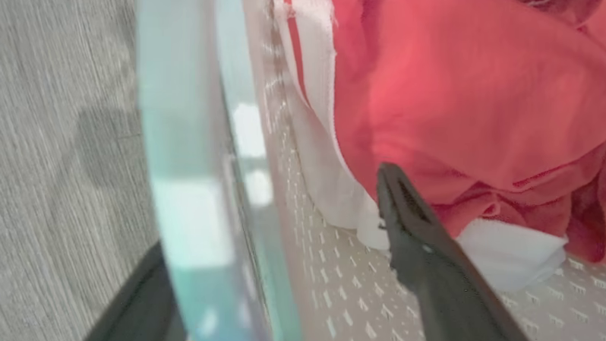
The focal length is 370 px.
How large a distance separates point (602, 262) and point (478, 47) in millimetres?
125

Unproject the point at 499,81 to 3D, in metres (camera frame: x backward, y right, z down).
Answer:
(-0.150, 0.082, -0.037)

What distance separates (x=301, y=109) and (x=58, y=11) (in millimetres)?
161

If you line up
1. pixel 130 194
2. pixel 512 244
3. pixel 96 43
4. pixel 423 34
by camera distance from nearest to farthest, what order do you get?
pixel 423 34, pixel 512 244, pixel 96 43, pixel 130 194

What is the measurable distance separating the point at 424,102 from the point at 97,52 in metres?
0.184

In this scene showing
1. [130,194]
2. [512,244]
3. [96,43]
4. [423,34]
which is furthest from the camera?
[130,194]

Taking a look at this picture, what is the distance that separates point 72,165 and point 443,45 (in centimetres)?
21.9

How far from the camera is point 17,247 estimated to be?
0.791 ft

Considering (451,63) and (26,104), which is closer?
(451,63)

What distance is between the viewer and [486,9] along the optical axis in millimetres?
143

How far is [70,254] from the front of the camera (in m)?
0.244

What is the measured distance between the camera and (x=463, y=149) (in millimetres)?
160

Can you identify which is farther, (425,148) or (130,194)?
(130,194)

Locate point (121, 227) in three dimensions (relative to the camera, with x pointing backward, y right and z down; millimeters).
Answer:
(-241, -114, 35)

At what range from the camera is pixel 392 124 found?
0.155m

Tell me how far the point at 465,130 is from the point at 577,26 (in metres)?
0.062

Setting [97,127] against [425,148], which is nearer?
[425,148]

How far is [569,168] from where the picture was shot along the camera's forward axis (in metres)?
0.176

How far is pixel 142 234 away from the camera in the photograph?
24.3cm

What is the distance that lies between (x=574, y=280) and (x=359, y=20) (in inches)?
6.50

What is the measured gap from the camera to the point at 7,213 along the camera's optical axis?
0.234 meters

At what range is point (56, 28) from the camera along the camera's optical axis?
205 millimetres

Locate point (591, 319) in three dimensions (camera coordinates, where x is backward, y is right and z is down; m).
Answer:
(-0.165, 0.129, 0.067)
